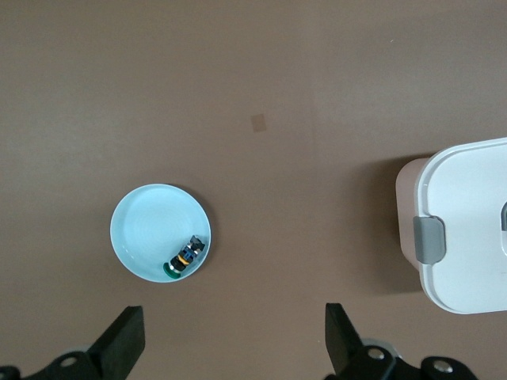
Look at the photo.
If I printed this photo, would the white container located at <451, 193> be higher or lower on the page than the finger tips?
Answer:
Higher
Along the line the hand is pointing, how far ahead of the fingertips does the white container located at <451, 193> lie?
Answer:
Approximately 23.9 cm
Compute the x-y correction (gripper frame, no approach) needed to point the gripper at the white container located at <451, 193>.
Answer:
26.6 cm right, 4.1 cm up
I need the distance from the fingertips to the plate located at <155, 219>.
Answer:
Approximately 43.9 cm
